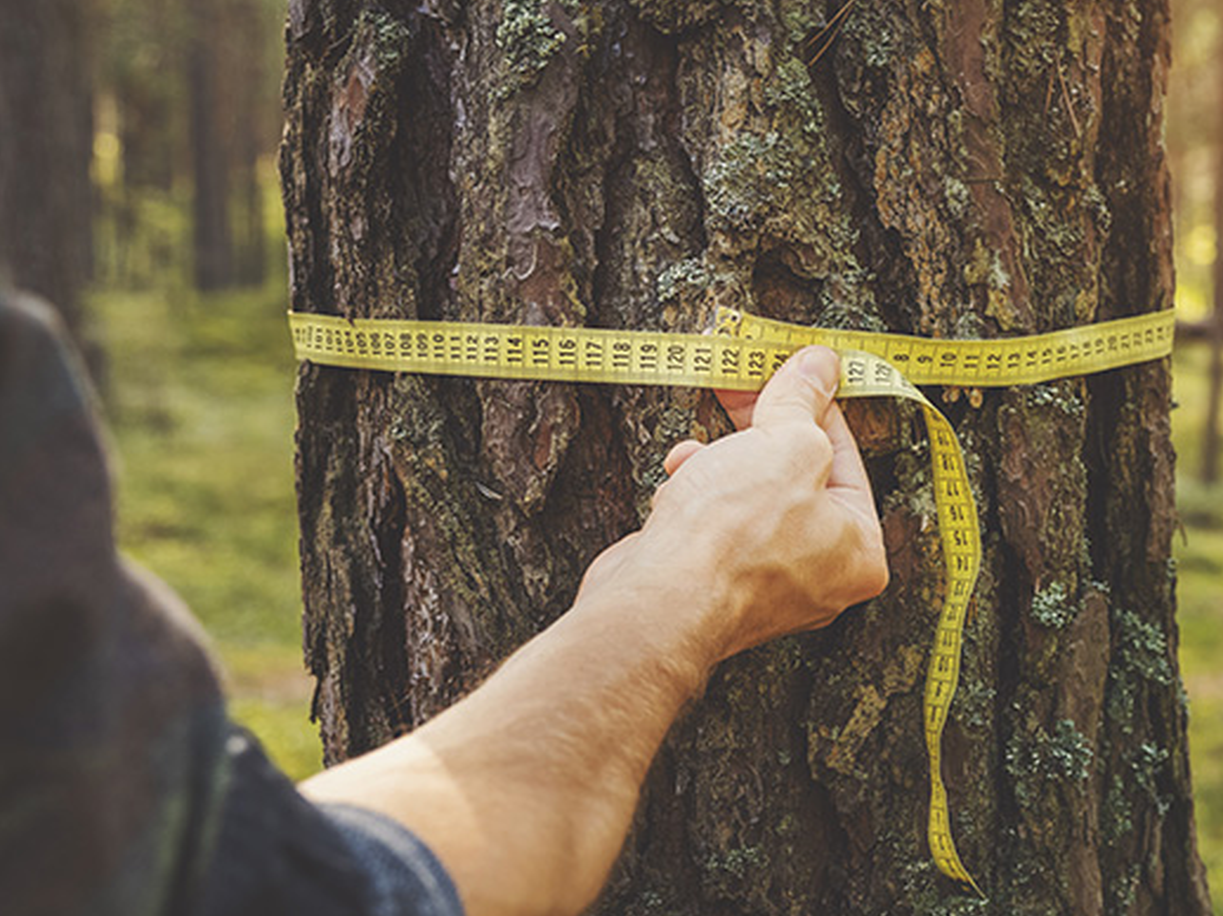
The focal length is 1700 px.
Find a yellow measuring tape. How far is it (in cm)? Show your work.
Pixel: (749, 374)
Edges: (289, 317), (1167, 352)
Apparent size = sqrt((1167 - 289)**2 + (352 - 317)**2) = 879 px
Physical size ~ 39.0 cm
Distance = focal length * physical size / apparent size = 1700 * 39.0 / 879 = 75.4 cm
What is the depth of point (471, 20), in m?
0.744
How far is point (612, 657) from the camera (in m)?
0.669
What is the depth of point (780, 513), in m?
0.715
